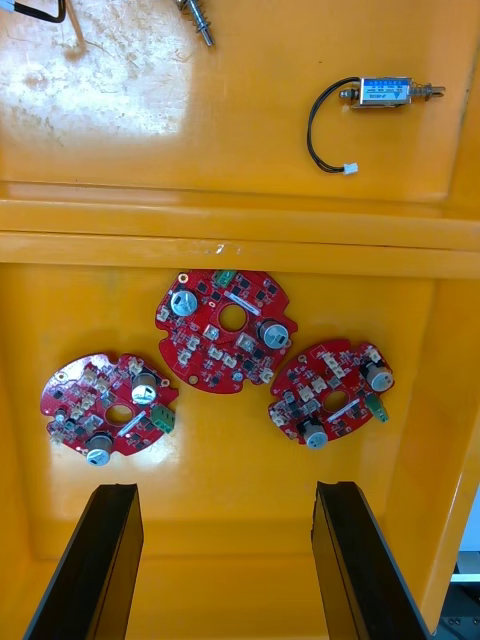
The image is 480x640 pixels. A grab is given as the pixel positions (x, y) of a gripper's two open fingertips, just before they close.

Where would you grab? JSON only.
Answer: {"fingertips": [[40, 368], [118, 455]]}

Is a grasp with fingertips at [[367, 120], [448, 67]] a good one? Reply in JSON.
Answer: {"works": false, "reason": "slips"}

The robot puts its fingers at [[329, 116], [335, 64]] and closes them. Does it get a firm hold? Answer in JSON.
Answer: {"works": false, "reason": "misses"}

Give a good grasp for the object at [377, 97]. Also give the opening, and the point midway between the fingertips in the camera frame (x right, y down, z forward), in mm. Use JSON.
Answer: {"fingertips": [[389, 127], [394, 60]], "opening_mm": 35, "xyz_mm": [95, -127, 229]}

